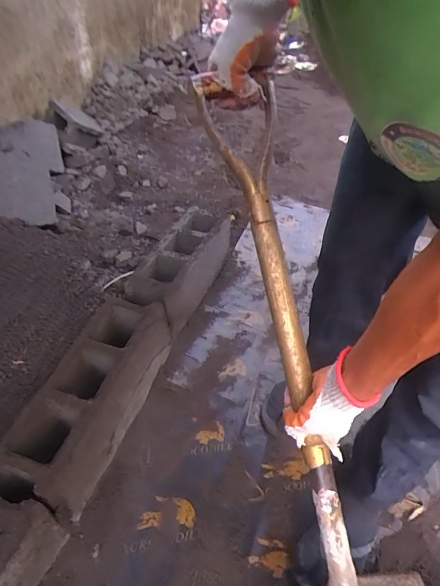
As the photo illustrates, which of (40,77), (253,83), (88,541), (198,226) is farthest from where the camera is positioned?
(40,77)

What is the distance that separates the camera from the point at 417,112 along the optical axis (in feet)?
0.66

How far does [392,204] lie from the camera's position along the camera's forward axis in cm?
50.1

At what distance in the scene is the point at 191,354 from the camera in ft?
3.01

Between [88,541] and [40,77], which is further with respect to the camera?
[40,77]

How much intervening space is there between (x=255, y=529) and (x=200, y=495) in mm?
116

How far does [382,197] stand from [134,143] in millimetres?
1446

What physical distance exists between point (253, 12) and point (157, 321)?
54.4cm

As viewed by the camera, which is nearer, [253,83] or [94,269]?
[253,83]

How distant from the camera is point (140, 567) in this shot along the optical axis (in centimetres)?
64.0

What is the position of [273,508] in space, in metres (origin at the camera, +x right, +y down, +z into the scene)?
(0.100, 0.402, 0.714)

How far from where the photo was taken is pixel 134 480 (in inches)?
28.37

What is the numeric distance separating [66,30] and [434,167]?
1.75 meters

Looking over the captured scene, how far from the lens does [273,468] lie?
762 mm

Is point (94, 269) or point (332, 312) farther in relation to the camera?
point (94, 269)

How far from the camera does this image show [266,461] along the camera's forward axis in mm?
771

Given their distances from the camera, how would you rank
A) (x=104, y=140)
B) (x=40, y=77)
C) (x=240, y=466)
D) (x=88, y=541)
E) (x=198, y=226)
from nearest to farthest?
(x=88, y=541), (x=240, y=466), (x=198, y=226), (x=40, y=77), (x=104, y=140)

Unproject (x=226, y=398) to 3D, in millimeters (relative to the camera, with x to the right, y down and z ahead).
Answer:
(14, 237, 862)

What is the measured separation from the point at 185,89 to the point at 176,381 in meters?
1.78

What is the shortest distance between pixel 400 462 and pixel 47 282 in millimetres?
870

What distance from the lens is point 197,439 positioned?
0.79 metres

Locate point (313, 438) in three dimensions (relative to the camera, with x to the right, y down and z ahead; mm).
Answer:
(124, 193, 509)

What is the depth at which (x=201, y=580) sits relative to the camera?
632 millimetres
